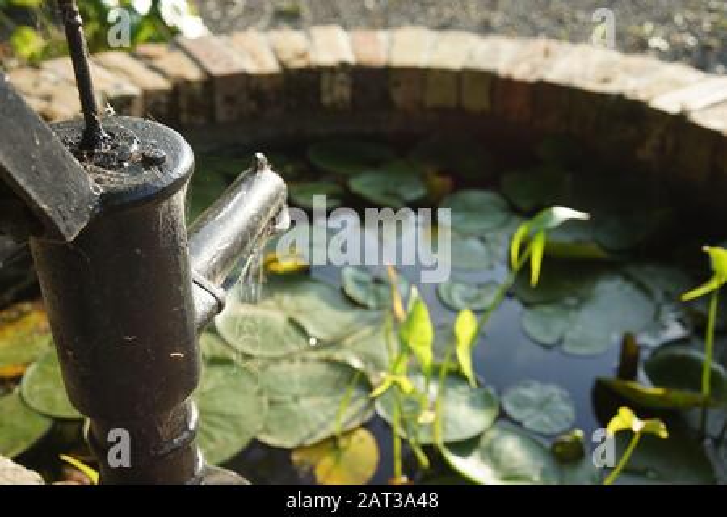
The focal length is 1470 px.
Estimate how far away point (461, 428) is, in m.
1.73
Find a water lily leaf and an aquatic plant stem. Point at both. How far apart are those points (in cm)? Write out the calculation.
Water lily leaf: at (454, 412), depth ≈ 175.4 cm
Aquatic plant stem: at (622, 459), depth ≈ 159.2 cm
Gap across the image ≈ 17.5 cm
Depth gap = 175.4 − 159.2 = 16.2 cm
Straight-line distance = √(gap across the image² + depth gap²) = √(17.5² + 16.2²) = 23.8 cm
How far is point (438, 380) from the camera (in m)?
1.80
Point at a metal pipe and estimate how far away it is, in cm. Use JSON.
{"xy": [233, 233], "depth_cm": 120.1}
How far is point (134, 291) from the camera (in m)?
1.07
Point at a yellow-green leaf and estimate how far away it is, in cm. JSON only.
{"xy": [466, 343], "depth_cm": 154.9}
